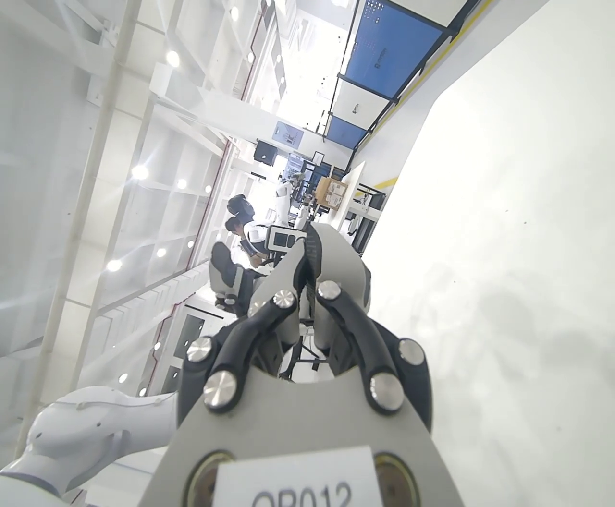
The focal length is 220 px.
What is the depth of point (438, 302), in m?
0.277
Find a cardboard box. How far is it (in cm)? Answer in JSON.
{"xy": [329, 190], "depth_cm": 176.3}
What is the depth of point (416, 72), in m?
2.687
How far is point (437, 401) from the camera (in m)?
0.223
